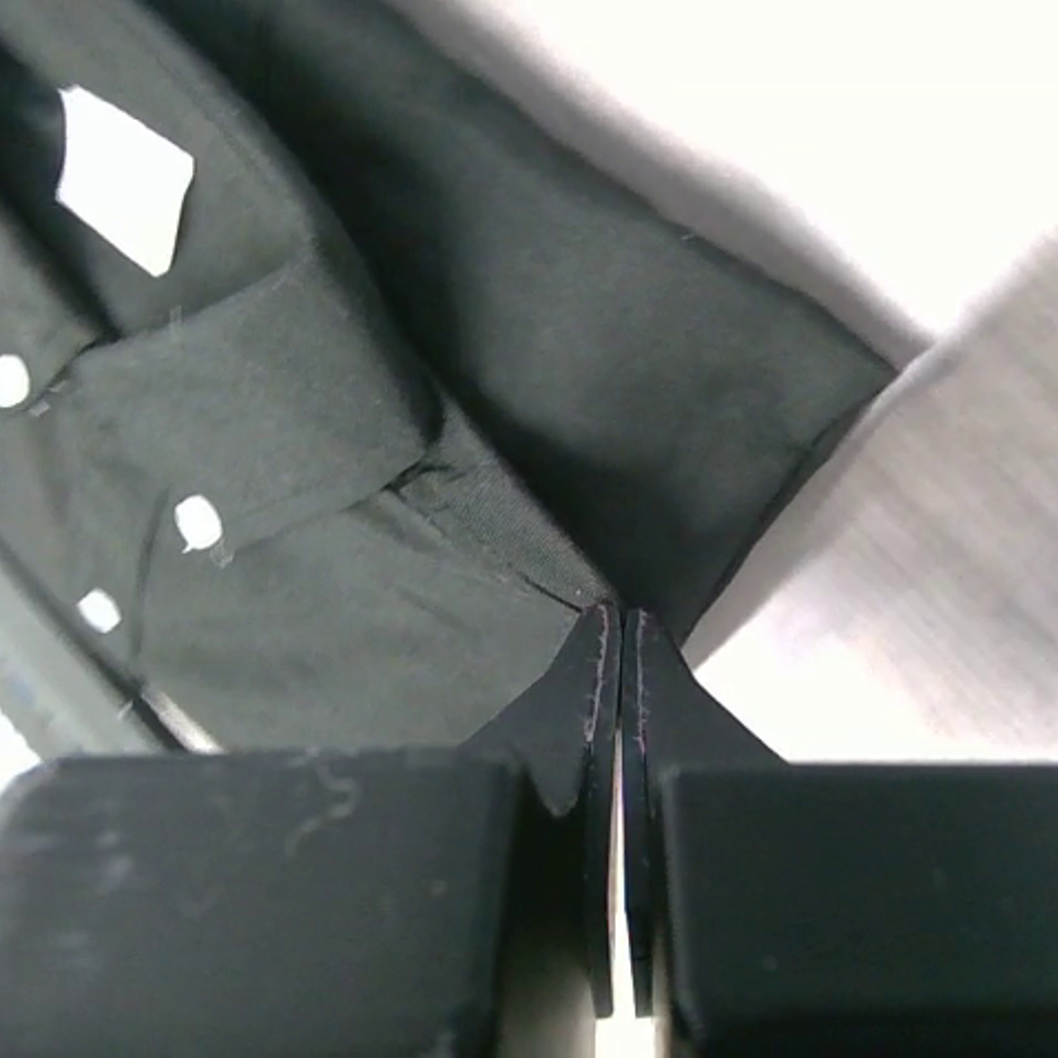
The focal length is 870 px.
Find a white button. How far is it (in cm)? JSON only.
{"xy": [198, 516], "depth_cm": 19.9}
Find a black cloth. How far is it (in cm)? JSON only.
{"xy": [388, 587], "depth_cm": 19.4}
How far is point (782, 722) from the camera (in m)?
0.186
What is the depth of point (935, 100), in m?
0.129
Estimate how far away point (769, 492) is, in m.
0.161
